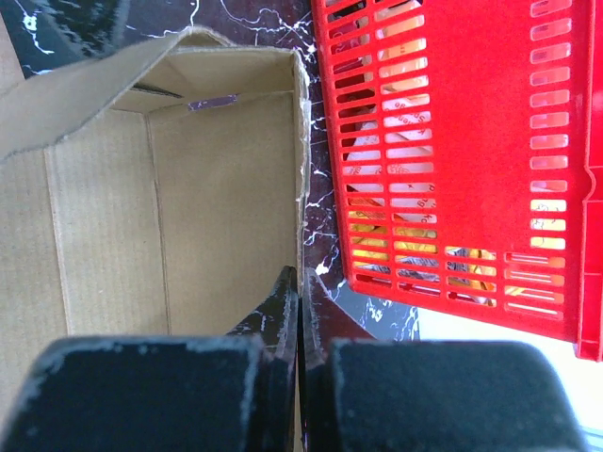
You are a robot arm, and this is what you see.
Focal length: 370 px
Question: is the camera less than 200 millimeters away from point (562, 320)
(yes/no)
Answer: no

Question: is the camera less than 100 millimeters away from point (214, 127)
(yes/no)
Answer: no

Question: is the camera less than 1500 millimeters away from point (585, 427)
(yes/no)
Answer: yes

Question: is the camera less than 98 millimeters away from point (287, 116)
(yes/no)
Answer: no

